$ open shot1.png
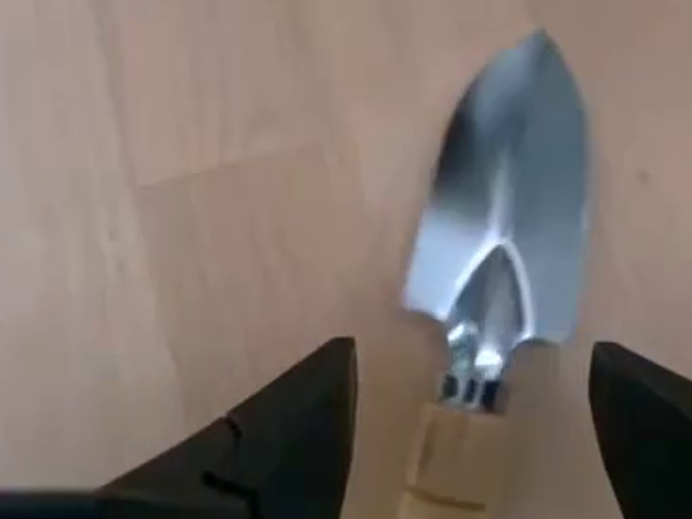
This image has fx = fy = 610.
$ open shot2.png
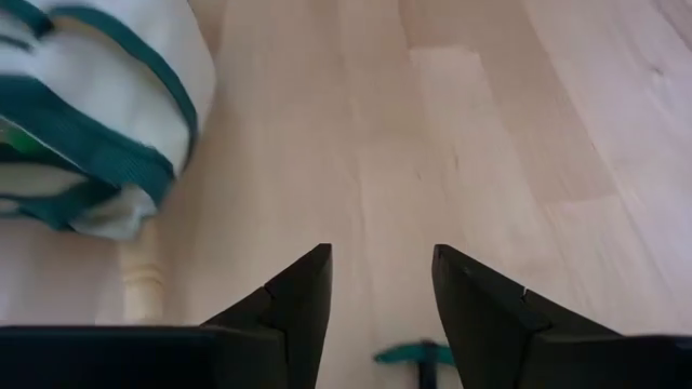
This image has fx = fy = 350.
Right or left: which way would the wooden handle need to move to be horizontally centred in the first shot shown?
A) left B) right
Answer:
A
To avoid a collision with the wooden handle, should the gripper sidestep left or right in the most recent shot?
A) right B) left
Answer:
A
